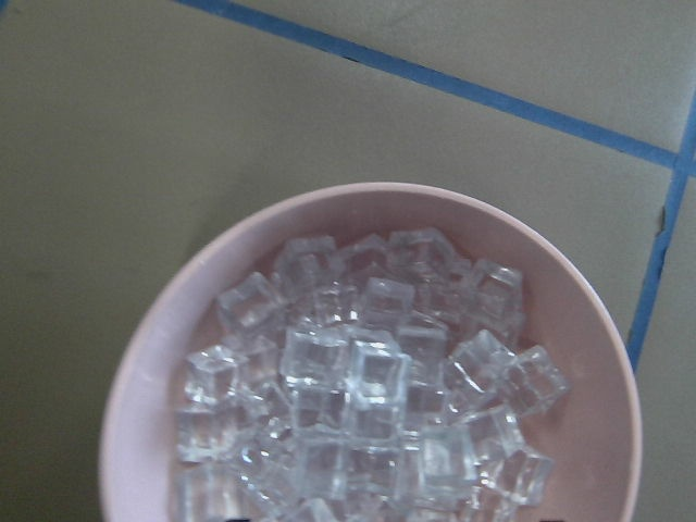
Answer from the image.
Give me the range from the camera to the spot at pixel (240, 406). In millimetres, please. A rough figure will do.
Answer: Approximately 229 mm
Which of the spot at pixel (263, 418) and the spot at pixel (424, 94) is at the greater distance from the camera?
Answer: The spot at pixel (424, 94)
Quick one: depth of the spot at pixel (176, 468), in millimetres? A rough figure will do.
Answer: Approximately 222 mm
